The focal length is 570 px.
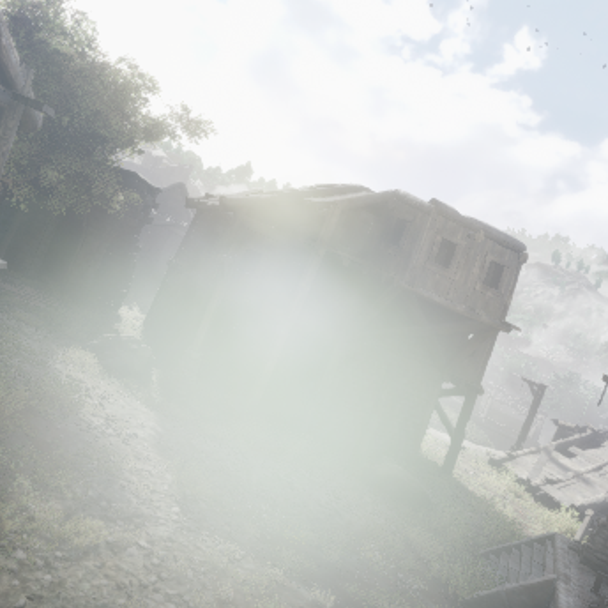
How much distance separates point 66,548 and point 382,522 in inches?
377

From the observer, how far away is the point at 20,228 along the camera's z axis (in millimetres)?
27241

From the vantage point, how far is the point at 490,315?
21086 mm

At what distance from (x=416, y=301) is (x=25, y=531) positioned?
14198 mm

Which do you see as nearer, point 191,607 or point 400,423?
point 191,607

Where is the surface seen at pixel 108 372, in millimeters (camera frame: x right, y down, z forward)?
(-6272, 2085, 18238)

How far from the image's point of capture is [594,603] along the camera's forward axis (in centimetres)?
1243

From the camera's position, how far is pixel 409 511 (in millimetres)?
18422

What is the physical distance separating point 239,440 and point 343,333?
5.70 meters

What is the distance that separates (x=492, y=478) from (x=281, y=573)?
57.5ft

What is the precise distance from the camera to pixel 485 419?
54226 millimetres

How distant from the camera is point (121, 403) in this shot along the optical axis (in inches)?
634

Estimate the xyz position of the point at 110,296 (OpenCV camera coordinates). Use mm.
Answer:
(-10362, -555, 29976)

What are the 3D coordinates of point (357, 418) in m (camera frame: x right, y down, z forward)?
(2.01, 4.18, 22.13)

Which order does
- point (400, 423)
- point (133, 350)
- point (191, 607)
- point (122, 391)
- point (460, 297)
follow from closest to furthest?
point (191, 607)
point (122, 391)
point (133, 350)
point (460, 297)
point (400, 423)

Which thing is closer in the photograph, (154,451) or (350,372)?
(154,451)

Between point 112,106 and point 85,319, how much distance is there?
8368 millimetres

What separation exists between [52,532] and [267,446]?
28.2ft

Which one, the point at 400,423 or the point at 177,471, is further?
the point at 400,423

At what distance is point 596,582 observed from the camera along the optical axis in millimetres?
13784

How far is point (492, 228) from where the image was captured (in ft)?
66.9

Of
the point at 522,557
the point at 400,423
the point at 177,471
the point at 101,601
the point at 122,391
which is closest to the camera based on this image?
the point at 101,601

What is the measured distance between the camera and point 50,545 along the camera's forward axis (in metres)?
9.73
